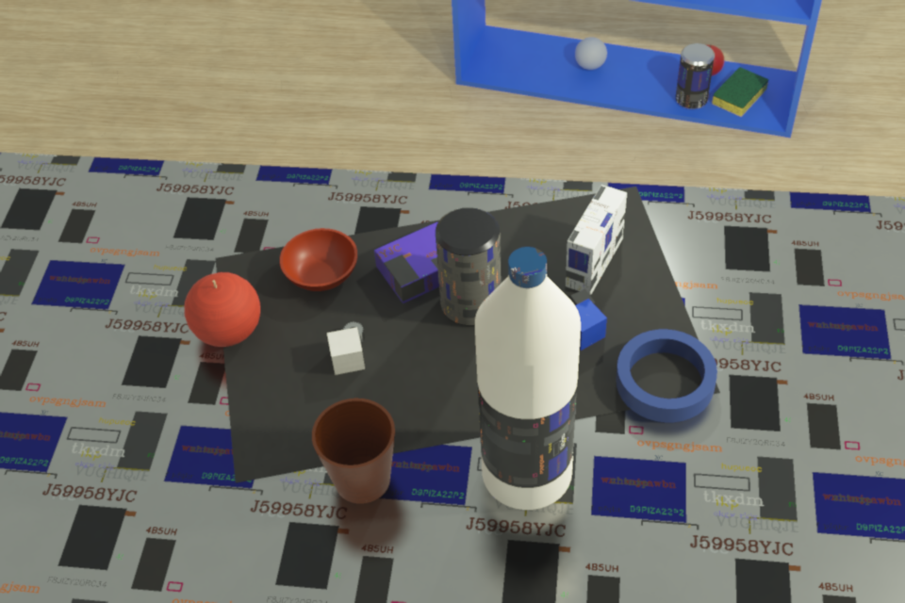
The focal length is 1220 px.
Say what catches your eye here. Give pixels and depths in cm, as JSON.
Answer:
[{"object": "can", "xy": [467, 262], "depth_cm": 123.5}, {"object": "cup", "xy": [353, 444], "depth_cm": 120.1}]

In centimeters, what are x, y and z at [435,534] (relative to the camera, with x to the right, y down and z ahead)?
(-1.7, 22.1, 116.1)

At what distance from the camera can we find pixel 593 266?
1305mm

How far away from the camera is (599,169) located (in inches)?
95.01

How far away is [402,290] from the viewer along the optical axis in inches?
52.19

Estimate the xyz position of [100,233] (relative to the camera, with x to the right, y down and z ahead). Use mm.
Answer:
(-412, -80, 1433)

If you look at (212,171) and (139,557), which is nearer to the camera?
(139,557)

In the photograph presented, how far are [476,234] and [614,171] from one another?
1.221m

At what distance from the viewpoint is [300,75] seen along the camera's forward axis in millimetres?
2634

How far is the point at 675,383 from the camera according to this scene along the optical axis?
49.55 inches

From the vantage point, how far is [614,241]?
1.355 metres

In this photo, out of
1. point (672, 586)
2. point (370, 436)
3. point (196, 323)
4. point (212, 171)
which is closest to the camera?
point (672, 586)

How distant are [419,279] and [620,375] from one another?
0.804 ft

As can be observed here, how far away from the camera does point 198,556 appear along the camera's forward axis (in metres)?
1.158

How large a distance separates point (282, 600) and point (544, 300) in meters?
0.389

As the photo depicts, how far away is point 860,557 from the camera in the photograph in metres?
1.127

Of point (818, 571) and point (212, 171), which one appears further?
point (212, 171)

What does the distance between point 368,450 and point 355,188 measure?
14.95 inches
